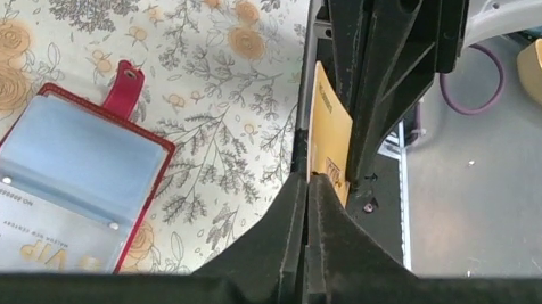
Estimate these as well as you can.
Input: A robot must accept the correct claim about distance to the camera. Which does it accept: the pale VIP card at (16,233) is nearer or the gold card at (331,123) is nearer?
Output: The gold card is nearer.
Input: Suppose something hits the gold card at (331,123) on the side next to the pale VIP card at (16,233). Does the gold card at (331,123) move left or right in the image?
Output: Right.
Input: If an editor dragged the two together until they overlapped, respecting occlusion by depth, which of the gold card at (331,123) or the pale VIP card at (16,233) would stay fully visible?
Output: The gold card.
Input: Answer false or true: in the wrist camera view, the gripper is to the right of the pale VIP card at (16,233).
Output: True.
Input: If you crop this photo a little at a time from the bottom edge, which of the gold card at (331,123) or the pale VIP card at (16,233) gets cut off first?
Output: The pale VIP card.
